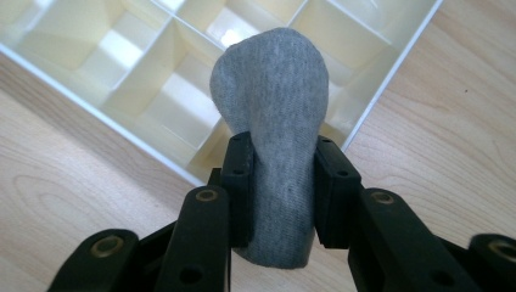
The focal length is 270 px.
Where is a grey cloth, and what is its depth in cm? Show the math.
Location: (269, 74)
Edge pixels: (269, 32), (269, 265)
Span in pixels = 265 - 32 = 233 px
Actual span ≈ 7.2 cm
Depth = focal length * actual span / span in pixels = 270 * 7.2 / 233 = 8.3 cm
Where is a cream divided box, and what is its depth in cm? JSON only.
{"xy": [125, 54], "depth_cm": 19.4}
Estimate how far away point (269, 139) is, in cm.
8.2
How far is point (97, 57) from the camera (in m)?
0.192
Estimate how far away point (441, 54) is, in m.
0.213
